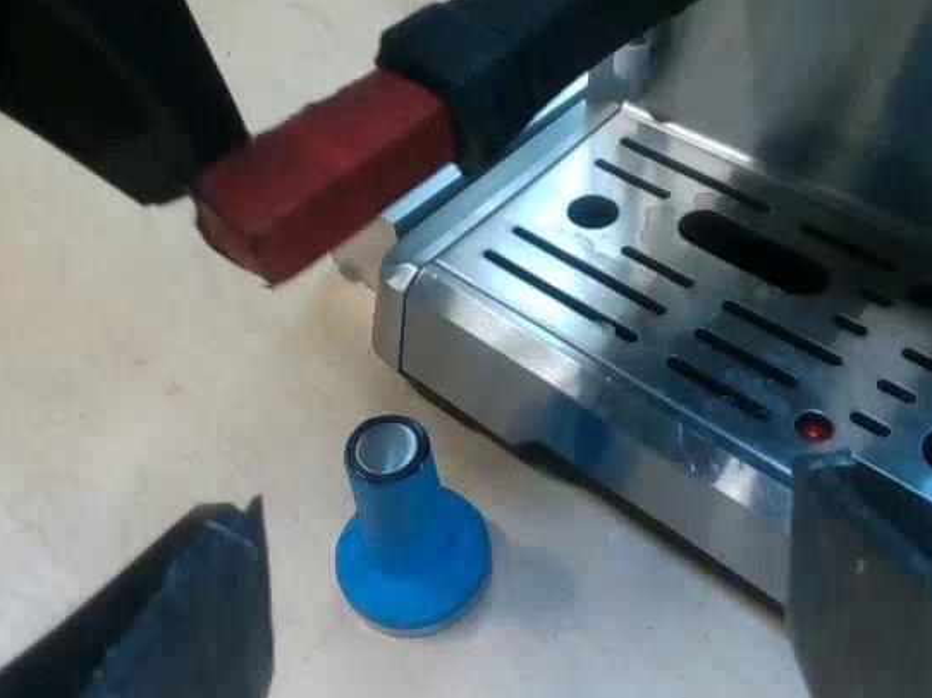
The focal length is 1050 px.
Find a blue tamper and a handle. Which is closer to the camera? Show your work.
Blue tamper: at (406, 540), depth ≈ 31.6 cm
Handle: at (544, 7), depth ≈ 21.6 cm
Depths: 21.6 < 31.6
Closer: handle
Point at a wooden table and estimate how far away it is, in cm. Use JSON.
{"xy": [79, 385], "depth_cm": 41.8}
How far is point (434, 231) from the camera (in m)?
0.386
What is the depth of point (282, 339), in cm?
42.8
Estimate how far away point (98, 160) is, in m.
0.184
